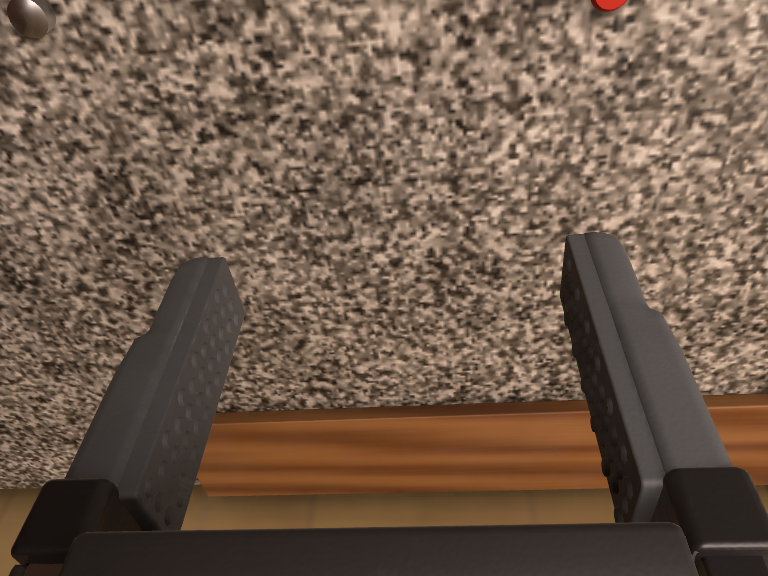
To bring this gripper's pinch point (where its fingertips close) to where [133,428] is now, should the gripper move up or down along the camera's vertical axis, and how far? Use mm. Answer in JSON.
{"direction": "down", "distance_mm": 24}

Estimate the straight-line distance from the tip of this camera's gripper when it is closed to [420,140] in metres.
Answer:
0.279

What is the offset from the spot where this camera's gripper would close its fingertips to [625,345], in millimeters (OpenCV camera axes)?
(36, 12, -33)

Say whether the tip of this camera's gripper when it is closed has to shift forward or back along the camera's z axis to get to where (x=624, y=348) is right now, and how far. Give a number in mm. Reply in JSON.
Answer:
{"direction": "back", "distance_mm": 34}

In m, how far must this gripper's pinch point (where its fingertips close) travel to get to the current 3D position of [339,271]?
0.341

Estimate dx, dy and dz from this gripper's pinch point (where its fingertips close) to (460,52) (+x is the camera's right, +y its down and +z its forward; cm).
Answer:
(4.2, -13.3, 22.5)

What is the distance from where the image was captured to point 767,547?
0.071 metres

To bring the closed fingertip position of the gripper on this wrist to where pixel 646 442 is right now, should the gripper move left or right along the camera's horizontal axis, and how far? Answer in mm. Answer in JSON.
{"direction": "right", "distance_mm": 34}

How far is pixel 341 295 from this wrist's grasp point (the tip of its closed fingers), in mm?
357

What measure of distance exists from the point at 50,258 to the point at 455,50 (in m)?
0.340

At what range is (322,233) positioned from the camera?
446 mm

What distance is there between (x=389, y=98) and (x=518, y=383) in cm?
28.9

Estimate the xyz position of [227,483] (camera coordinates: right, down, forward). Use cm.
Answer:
(-16.6, 20.7, 65.2)

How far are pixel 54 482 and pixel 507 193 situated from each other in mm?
366

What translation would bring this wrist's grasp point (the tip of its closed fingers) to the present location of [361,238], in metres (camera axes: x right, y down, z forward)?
(-0.019, -0.033, 0.317)

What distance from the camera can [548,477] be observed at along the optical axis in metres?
0.618

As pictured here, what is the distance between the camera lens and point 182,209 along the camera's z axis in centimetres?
43.7

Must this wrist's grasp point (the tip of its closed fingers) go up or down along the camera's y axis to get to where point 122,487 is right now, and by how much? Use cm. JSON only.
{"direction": "down", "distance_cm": 3.1}

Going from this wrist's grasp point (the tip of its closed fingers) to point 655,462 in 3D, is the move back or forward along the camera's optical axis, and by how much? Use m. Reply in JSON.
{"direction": "back", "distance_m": 0.048}

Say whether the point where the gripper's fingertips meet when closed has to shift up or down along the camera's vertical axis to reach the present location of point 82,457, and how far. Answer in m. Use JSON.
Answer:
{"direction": "down", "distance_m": 0.028}
